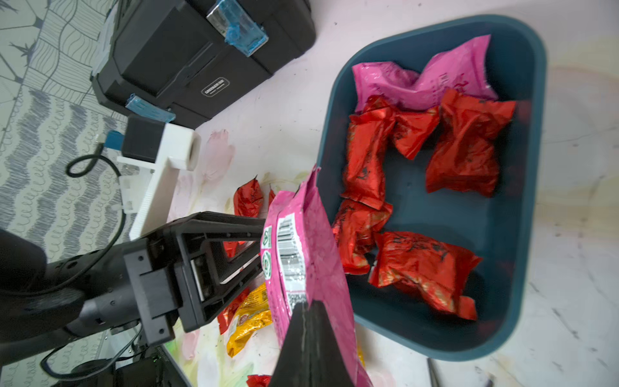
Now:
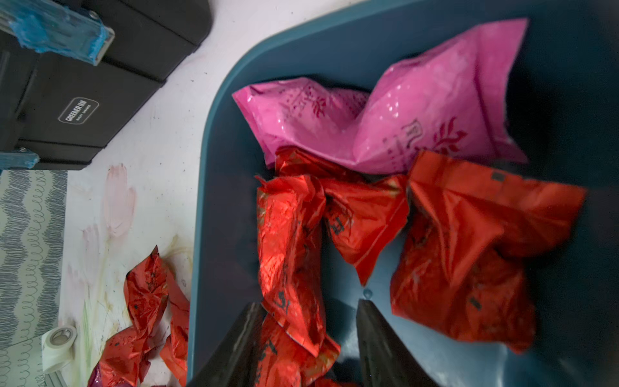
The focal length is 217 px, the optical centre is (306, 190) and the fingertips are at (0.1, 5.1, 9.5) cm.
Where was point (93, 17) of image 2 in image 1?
[262, 29]
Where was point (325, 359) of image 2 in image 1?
[383, 214]
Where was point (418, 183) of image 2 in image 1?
[445, 103]
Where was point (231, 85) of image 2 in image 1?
[353, 62]
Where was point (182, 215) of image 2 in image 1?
[275, 159]
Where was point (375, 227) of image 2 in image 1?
[420, 134]
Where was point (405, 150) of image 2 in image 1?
[440, 87]
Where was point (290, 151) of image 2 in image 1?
[376, 99]
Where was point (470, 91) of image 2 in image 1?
[470, 63]
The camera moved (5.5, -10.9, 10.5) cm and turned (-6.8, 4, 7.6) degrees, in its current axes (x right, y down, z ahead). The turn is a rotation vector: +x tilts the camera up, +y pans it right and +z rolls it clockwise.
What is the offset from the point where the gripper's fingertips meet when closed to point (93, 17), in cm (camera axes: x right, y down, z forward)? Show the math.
In image 1: (262, 29)
Lens distortion: small
With the camera's turn undone = (262, 29) rotated by (6.8, -4, -7.6) degrees = (215, -10)
Parallax in x = 215 - 93 = 122 px
Pixels from centre = 215 - 306 = -91 px
Depth = (focal length * move right - pixels from centre * move ahead) / parallax = (217 * 5.5 - (-91) * 10.5) / 122 = (1193.5 - (-955.5)) / 122 = 2149 / 122 = 17.6 cm
Right of the camera: about -17.4 cm
Down from the camera: about -13.1 cm
From the fingertips = (right, down, depth) - fingertips = (-17.4, -13.1, 17.6) - (0.1, 5.1, 9.5) = (-17.5, -18.2, 8.1) cm
Between the fingers? no
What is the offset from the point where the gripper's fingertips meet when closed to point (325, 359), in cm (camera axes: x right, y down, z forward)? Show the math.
In image 1: (383, 214)
Lens distortion: small
With the camera's turn undone = (383, 214) rotated by (6.8, -4, -7.6) degrees = (367, 179)
Parallax in y = 179 - 359 = -180 px
Pixels from centre = 179 - 190 = -11 px
Depth = (focal length * move down - pixels from centre * move ahead) / parallax = (217 * (-10.9) - (-11) * 10.5) / (-180) = (-2365.3 - (-115.5)) / (-180) = -2249.8 / (-180) = 12.5 cm
Right of the camera: about 1.1 cm
Down from the camera: about 9.1 cm
From the fingertips = (right, down, depth) - fingertips = (1.1, 9.1, 12.5) - (0.1, 5.1, 9.5) = (1.0, 4.0, 3.0) cm
Between the fingers? no
